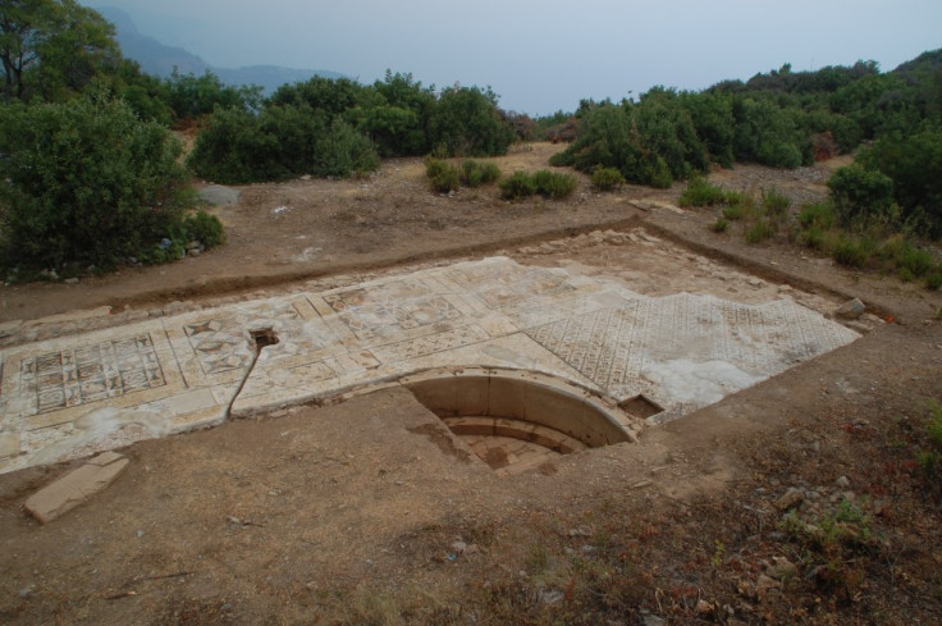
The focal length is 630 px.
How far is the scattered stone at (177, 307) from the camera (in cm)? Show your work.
Endpoints: (163, 309), (194, 305)
Actual span ≈ 33.6 cm
Apparent span = √((194 − 163)² + (309 − 305)²) = 31 px
Distance from the camera = focal length × actual span ÷ apparent span = 630 × 33.6 ÷ 31 = 682.8 cm
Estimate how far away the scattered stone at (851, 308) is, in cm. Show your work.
Endpoints: (835, 316), (864, 303)
Actual span ≈ 36.6 cm
Apparent span = √((864 − 835)² + (316 − 303)²) = 32 px
Distance from the camera = focal length × actual span ÷ apparent span = 630 × 36.6 ÷ 32 = 720.6 cm
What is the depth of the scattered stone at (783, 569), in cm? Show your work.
Endpoints: (765, 570), (797, 570)
Actual span ≈ 17.6 cm
Apparent span = 797 − 765 = 32 px
Distance from the camera = focal length × actual span ÷ apparent span = 630 × 17.6 ÷ 32 = 346.5 cm
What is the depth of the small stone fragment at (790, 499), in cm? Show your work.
Endpoints: (801, 489), (780, 511)
Actual span ≈ 19.5 cm
Apparent span = √((801 − 780)² + (511 − 489)²) = 30 px
Distance from the camera = focal length × actual span ÷ apparent span = 630 × 19.5 ÷ 30 = 409.5 cm
